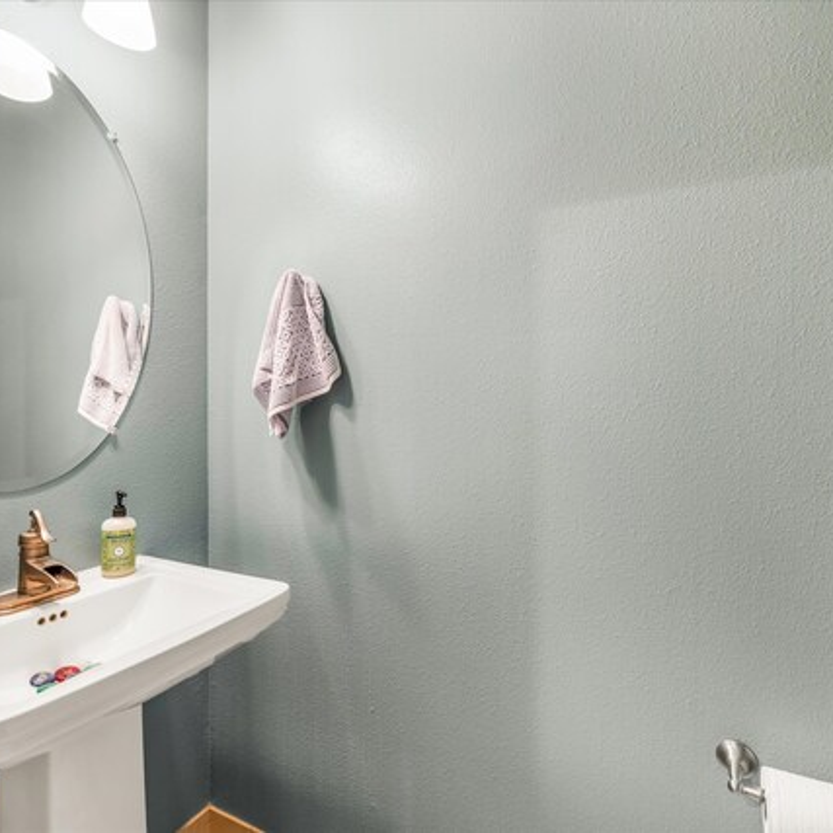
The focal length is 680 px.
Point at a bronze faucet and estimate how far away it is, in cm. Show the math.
Location: (34, 572)
Endpoints: (16, 611), (41, 514)
Apparent size = √((41 - 16)² + (611 - 514)²) = 100 px
Physical size ≈ 18.8 cm
Distance from the camera = focal length · physical size / apparent size = 680 · 18.8 / 100 = 127.8 cm
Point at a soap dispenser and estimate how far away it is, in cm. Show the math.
Location: (118, 543)
Endpoints: (116, 578), (121, 492)
Apparent size = √((121 - 116)² + (578 - 492)²) = 86 px
Physical size ≈ 17.9 cm
Distance from the camera = focal length · physical size / apparent size = 680 · 17.9 / 86 = 141.5 cm
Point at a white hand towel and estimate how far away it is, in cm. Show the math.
Location: (293, 352)
Endpoints: (281, 436), (305, 276)
Apparent size = √((305 - 281)² + (436 - 276)²) = 162 px
Physical size ≈ 35.2 cm
Distance from the camera = focal length · physical size / apparent size = 680 · 35.2 / 162 = 147.8 cm
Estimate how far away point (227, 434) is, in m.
1.700
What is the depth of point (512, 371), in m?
1.339
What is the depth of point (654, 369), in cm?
122.0
